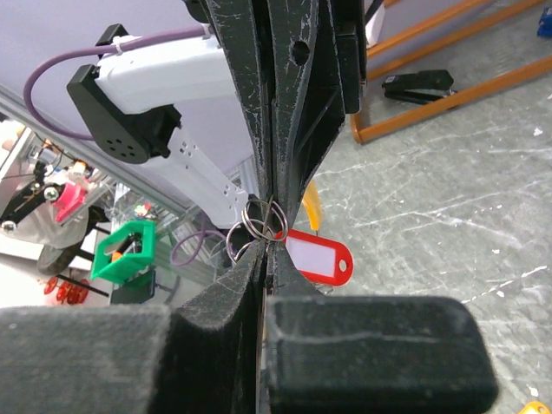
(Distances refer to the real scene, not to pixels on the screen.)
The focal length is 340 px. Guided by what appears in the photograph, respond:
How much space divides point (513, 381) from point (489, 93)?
1.472 feet

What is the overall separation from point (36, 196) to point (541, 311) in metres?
1.566

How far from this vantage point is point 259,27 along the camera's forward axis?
0.144 m

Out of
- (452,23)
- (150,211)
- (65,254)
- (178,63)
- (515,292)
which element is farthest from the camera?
(65,254)

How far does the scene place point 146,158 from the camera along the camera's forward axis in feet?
1.338

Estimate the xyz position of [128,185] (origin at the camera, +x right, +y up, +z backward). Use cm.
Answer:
(-36.2, 5.3, -84.0)

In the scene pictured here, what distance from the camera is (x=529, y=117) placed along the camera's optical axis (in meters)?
0.522

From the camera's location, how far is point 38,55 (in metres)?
0.588

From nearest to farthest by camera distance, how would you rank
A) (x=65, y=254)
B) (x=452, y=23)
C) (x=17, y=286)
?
(x=452, y=23)
(x=65, y=254)
(x=17, y=286)

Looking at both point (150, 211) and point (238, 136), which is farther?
point (150, 211)

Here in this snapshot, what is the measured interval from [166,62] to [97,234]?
1693mm

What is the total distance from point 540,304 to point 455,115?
0.346 metres

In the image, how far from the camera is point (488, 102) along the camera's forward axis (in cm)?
57.5

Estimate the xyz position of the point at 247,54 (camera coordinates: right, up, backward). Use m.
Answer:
(-0.012, 0.066, -0.147)

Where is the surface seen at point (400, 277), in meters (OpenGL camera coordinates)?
(0.190, -0.107, -0.517)

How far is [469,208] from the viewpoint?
507mm

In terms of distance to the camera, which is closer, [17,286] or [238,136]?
[238,136]

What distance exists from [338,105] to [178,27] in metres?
0.565

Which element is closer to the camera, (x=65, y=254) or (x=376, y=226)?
(x=376, y=226)

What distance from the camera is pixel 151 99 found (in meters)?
0.334

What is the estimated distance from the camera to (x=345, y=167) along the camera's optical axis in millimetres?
691

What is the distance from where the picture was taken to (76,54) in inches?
12.86

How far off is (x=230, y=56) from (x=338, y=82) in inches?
2.27
